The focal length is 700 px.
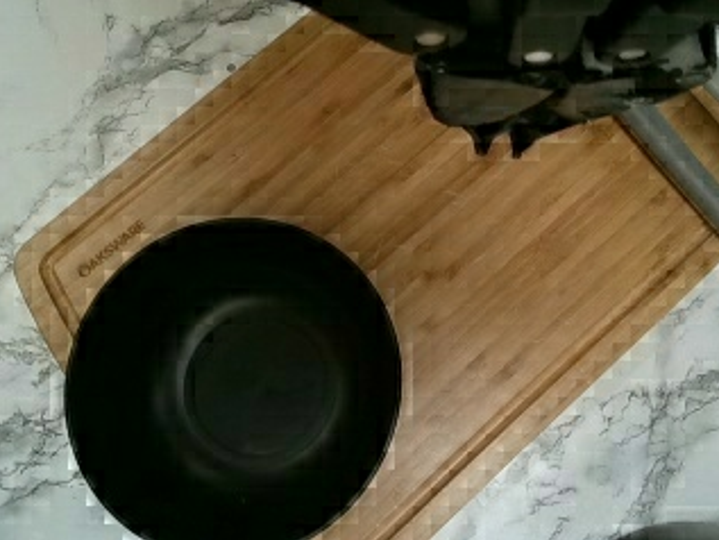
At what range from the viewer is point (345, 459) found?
0.381 meters

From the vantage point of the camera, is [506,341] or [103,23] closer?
[506,341]

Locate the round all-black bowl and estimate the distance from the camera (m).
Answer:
(232, 382), 0.416 m

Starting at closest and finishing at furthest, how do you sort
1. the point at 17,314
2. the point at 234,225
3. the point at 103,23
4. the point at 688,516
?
1. the point at 234,225
2. the point at 688,516
3. the point at 17,314
4. the point at 103,23

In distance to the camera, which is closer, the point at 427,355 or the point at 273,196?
the point at 427,355

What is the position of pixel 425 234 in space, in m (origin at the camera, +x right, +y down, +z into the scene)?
(0.040, -0.022, 0.428)

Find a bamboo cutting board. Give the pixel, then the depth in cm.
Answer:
(520, 259), 42.0 cm

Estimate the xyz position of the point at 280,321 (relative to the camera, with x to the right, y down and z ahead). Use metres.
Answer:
(-0.048, 0.031, 0.421)

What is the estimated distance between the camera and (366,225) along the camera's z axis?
0.432m

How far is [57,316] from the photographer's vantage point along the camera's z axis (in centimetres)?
43.3

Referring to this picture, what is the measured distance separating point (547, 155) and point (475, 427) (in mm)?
173

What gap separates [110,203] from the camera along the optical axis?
1.465 ft

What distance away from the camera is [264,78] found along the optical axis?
461 mm

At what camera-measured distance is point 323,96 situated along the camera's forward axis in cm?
45.5

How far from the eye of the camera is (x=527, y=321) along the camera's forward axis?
16.24 inches

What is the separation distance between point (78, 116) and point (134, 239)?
0.345ft

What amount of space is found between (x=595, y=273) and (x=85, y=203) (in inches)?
12.55

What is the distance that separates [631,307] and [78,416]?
1.021ft

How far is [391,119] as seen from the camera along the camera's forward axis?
44.7 centimetres
